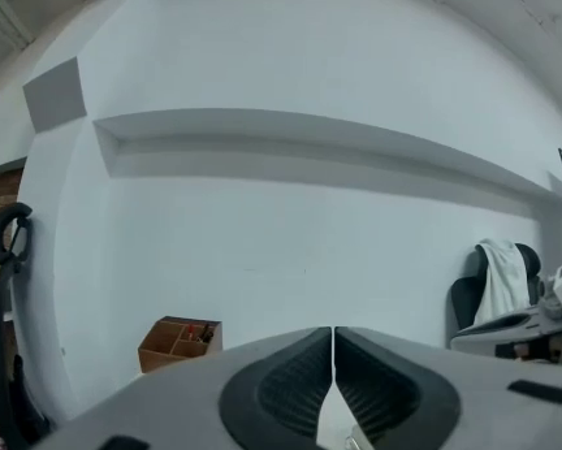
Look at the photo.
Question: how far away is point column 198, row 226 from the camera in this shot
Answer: Point column 198, row 226 has a depth from the camera of 631mm.

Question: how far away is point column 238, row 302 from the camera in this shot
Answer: Point column 238, row 302 has a depth from the camera of 597mm.

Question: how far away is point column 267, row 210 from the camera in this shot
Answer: Point column 267, row 210 has a depth from the camera of 635mm.

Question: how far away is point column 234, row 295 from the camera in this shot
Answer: Point column 234, row 295 has a depth from the camera of 600mm.

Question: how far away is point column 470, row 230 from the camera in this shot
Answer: Point column 470, row 230 has a depth from the camera of 610mm.

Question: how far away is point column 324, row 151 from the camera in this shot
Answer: Point column 324, row 151 has a depth from the camera of 658mm.

